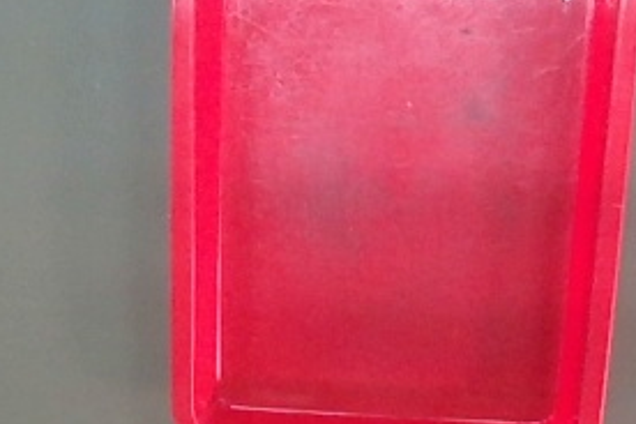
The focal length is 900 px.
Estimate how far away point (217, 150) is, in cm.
54.4
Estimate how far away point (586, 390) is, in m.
0.55
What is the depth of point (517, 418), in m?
0.57
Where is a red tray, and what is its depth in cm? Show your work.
Position in the image: (404, 91)
Opposite edges: (174, 182), (623, 204)
Size in the image = √((623 - 174)² + (204 - 182)²) = 450 px
Physical size ≈ 26.3 cm
Distance = focal length · physical size / size in the image = 900 · 26.3 / 450 = 52.6 cm
